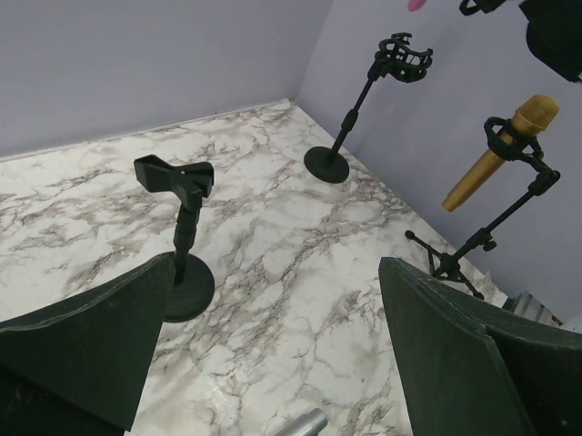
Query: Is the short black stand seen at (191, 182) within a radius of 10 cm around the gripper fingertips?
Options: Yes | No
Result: No
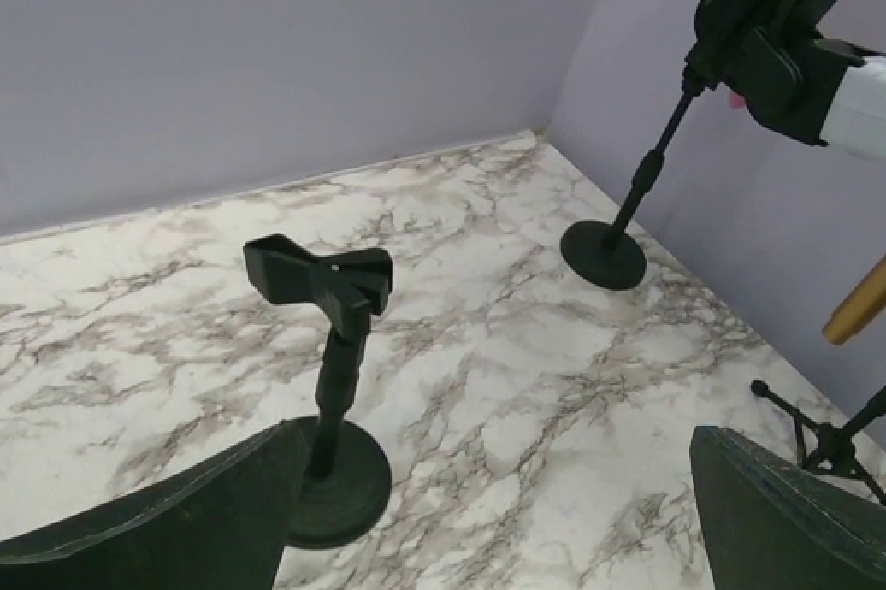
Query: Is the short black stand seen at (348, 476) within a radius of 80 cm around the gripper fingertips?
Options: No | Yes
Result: Yes
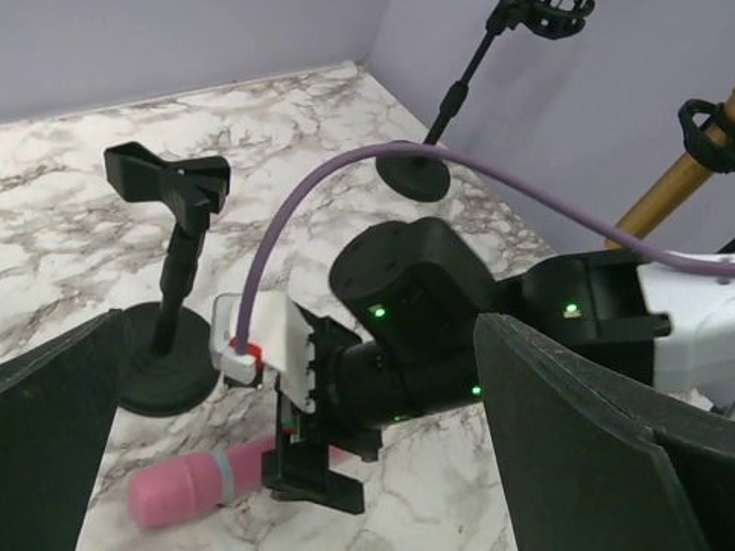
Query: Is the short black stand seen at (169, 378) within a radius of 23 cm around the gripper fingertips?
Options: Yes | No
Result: No
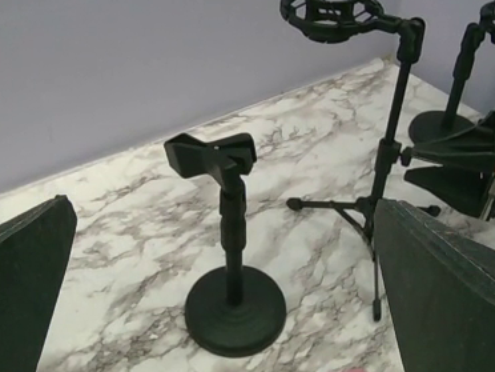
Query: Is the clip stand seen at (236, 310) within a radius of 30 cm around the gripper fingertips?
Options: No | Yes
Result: No
